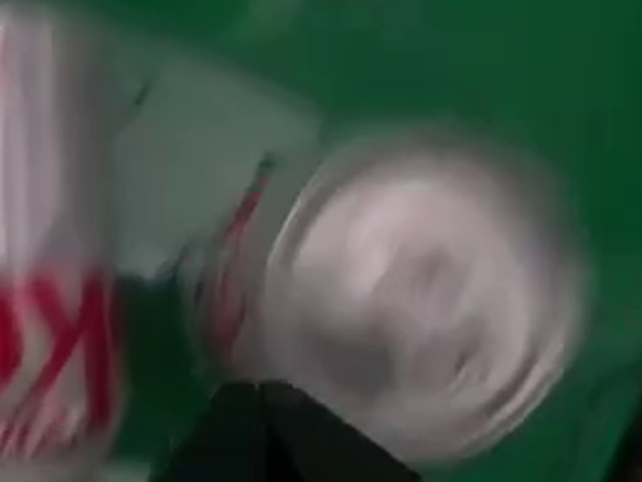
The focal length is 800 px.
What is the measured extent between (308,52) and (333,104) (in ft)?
0.066

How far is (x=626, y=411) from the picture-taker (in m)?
0.310

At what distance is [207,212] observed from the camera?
269mm

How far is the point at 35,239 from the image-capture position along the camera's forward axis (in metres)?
0.190

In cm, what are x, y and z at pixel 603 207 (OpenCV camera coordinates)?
(10.1, -1.1, 31.4)

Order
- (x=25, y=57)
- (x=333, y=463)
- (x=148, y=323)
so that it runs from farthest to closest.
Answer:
(x=148, y=323) → (x=25, y=57) → (x=333, y=463)

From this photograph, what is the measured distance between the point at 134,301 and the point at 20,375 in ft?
0.242

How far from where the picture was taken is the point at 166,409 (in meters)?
0.259

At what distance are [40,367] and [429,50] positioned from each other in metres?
0.183

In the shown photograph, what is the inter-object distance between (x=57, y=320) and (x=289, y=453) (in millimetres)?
127

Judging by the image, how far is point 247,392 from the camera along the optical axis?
0.333 ft

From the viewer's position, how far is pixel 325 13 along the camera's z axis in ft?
0.949

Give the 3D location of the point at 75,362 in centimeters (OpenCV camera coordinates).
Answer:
(-6.3, 3.1, 19.6)

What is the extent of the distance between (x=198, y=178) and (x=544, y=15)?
0.470ft

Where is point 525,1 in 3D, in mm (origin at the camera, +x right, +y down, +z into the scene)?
(72, -87, 313)

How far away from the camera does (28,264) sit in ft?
0.618

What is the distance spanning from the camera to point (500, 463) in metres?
0.293

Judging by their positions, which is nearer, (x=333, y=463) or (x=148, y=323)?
(x=333, y=463)

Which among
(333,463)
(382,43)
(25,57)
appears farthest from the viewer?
(382,43)

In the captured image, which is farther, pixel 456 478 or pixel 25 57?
pixel 456 478

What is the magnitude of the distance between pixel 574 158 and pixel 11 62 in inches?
8.14

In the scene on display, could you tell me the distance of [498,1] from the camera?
30.9 cm

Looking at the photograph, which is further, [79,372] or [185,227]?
[185,227]
